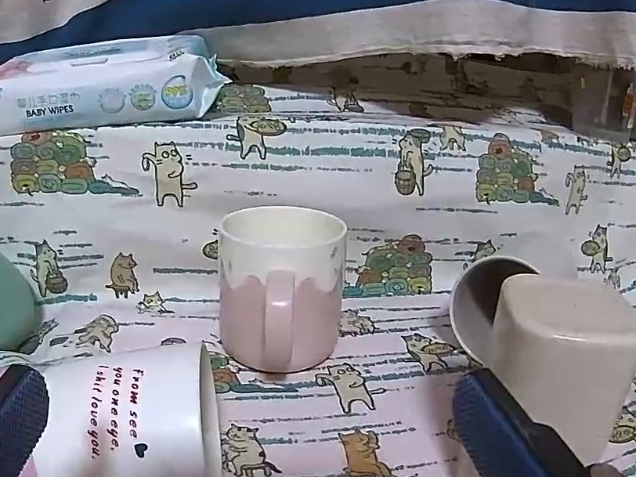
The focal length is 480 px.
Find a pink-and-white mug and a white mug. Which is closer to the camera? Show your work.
Pink-and-white mug: at (281, 256), depth ~ 27.4 cm
White mug: at (129, 444), depth ~ 16.0 cm
Compare the depths: 16.0 < 27.4
Closer: white mug
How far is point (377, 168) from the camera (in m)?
0.38
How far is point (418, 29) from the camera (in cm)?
36.0
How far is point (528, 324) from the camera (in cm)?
15.4
